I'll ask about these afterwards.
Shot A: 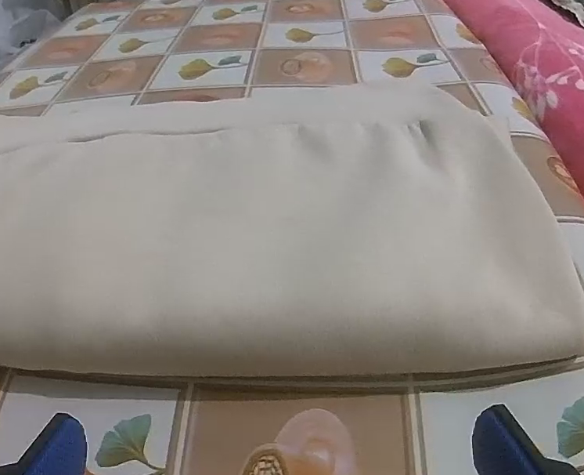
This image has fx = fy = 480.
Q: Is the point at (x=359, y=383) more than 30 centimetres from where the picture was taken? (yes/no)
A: no
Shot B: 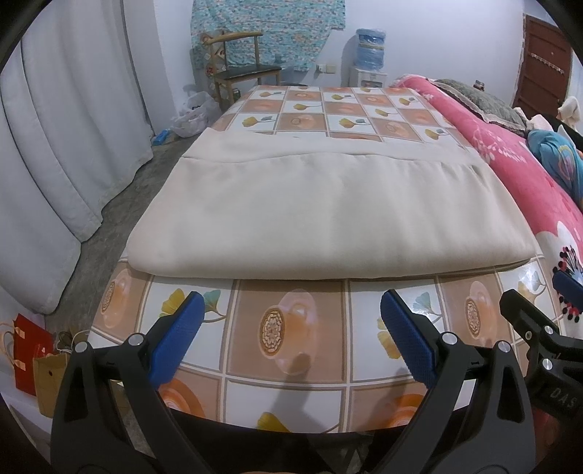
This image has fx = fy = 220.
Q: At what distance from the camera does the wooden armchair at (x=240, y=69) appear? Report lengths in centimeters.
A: 131.6 centimetres
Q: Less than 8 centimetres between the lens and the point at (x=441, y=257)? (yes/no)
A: no
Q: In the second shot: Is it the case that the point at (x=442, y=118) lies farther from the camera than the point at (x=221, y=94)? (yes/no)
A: no
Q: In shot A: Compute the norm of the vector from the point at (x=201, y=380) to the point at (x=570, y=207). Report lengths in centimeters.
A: 24.0 centimetres
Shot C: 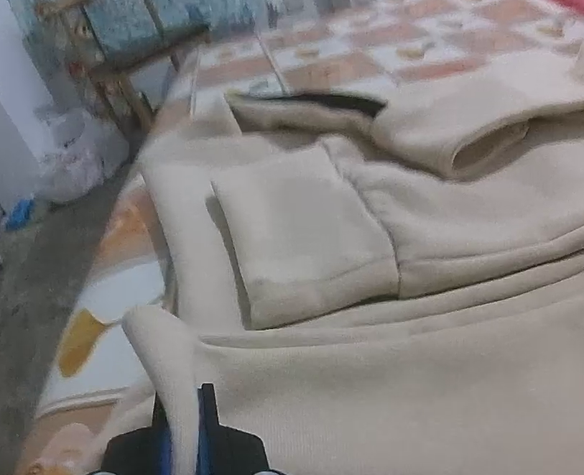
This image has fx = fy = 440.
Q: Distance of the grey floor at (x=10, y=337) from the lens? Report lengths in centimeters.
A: 101.6 centimetres
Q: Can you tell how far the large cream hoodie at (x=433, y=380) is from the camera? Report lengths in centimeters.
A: 14.9 centimetres
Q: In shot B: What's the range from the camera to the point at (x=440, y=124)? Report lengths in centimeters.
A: 43.7 centimetres
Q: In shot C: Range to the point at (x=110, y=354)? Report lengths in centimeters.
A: 20.9 centimetres
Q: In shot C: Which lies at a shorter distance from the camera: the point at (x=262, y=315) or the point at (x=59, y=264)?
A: the point at (x=262, y=315)
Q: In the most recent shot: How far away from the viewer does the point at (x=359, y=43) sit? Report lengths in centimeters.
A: 52.9 centimetres
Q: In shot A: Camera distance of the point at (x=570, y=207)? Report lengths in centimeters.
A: 26.9 centimetres
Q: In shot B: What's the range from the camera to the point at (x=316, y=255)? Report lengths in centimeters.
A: 19.8 centimetres
